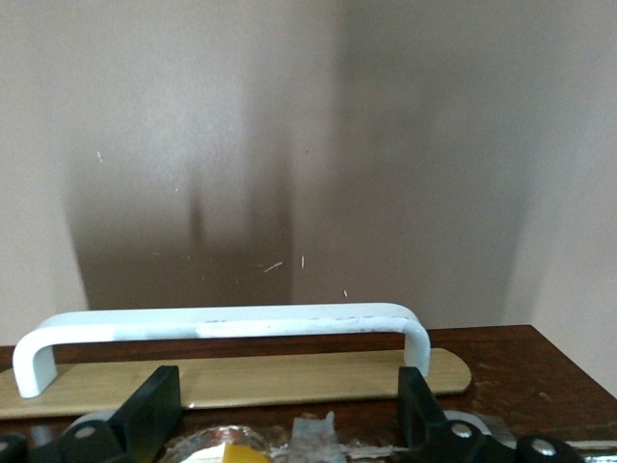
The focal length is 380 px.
[request] how far is the handle away from the gripper tips
Answer in meters. Tell me briefly.
[reply] 0.101 metres away.
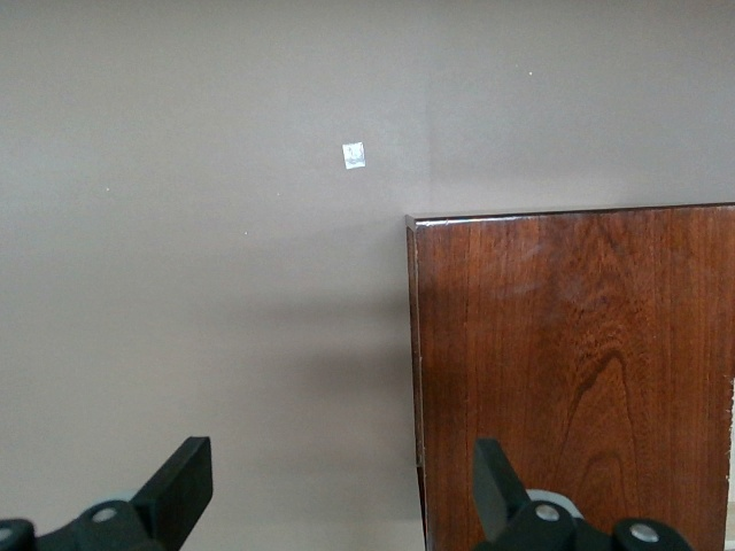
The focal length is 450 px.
[request] how far is the small white scrap located at x=353, y=152 away from the gripper tips
Answer in meters. Tell me briefly.
[reply] 0.434 metres away.
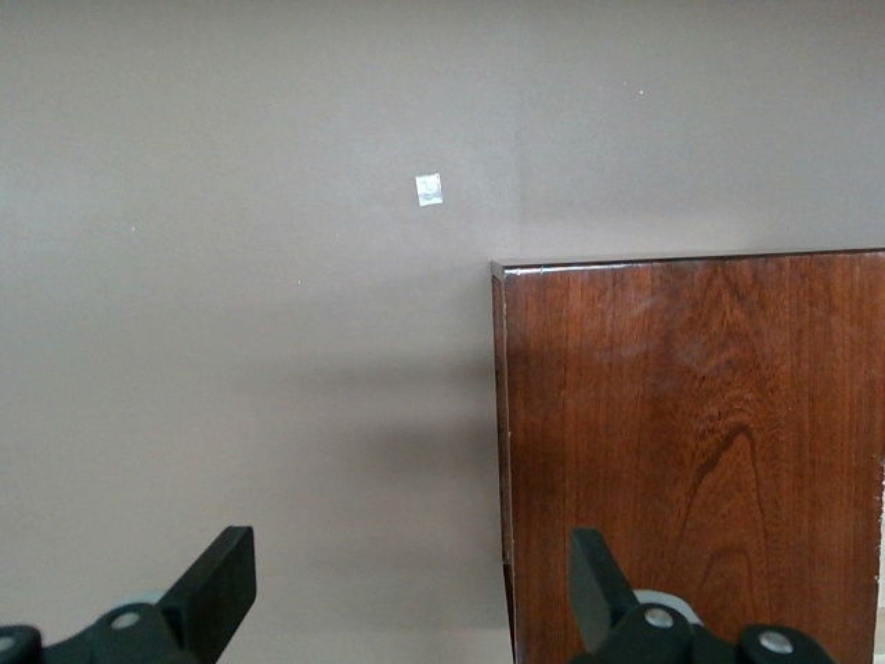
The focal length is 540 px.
[request] how far is the small white scrap located at x=429, y=186 away from the gripper tips
Answer in meters. Tell me briefly.
[reply] 0.435 metres away.
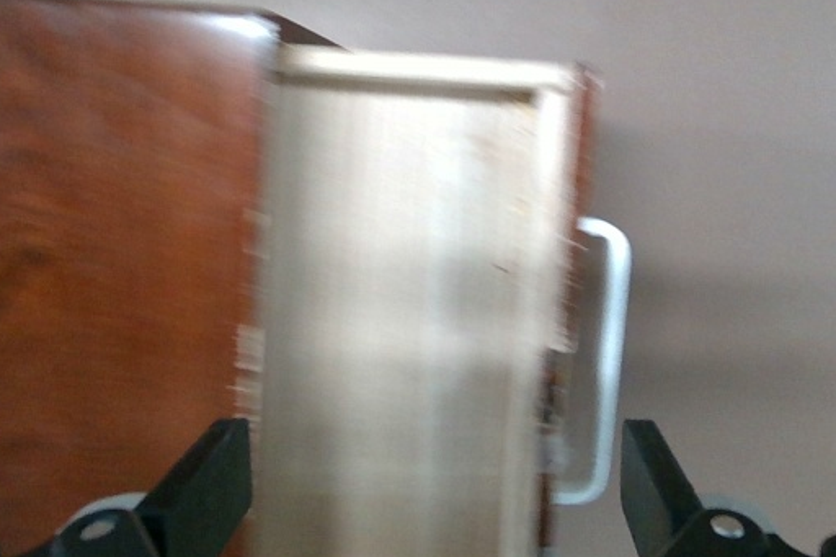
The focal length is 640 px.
[request] how far is the handle away from the gripper tips
Answer in meters. Tell me briefly.
[reply] 0.248 metres away.
